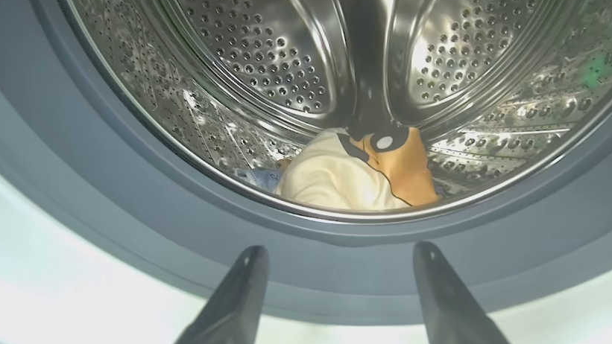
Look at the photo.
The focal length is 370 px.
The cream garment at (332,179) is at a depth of 31 centimetres.
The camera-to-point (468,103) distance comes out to 46 centimetres.
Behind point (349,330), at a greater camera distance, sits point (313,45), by 23 centimetres.
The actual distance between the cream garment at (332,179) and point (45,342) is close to 21 centimetres.
